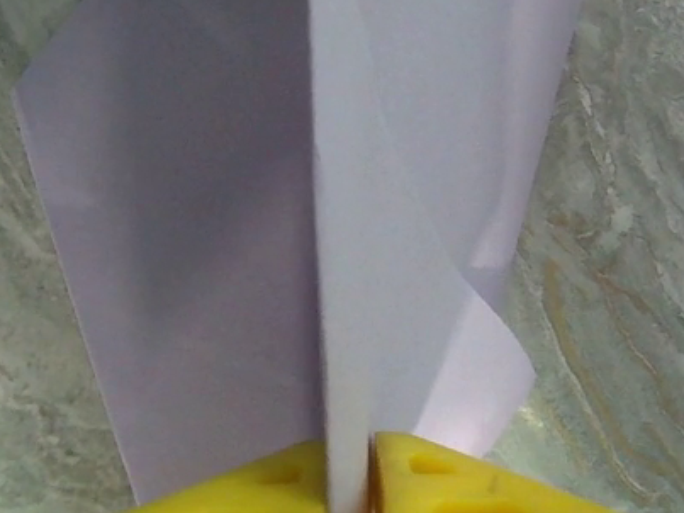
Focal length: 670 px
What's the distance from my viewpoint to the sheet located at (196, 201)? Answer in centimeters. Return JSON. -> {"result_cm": 11.6}
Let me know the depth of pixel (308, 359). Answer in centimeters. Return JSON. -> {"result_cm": 11.0}
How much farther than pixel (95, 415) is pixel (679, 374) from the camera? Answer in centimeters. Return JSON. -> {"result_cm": 4.8}
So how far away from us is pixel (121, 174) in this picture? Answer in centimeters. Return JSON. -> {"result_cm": 11.3}
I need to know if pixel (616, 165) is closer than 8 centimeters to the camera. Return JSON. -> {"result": false}
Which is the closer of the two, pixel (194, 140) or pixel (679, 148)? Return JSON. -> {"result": "pixel (194, 140)"}
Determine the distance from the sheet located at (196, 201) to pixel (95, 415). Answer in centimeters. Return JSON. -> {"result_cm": 3.8}
